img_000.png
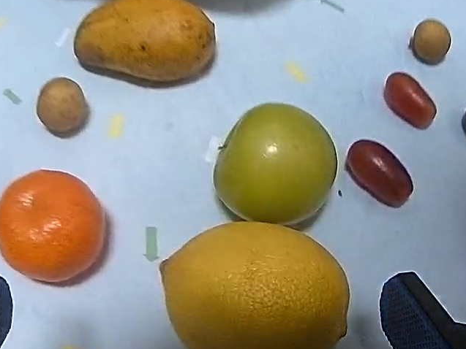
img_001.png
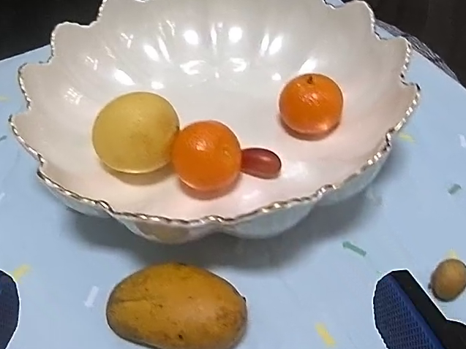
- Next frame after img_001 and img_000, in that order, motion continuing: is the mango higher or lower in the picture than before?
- higher
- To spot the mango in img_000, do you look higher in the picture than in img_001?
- yes
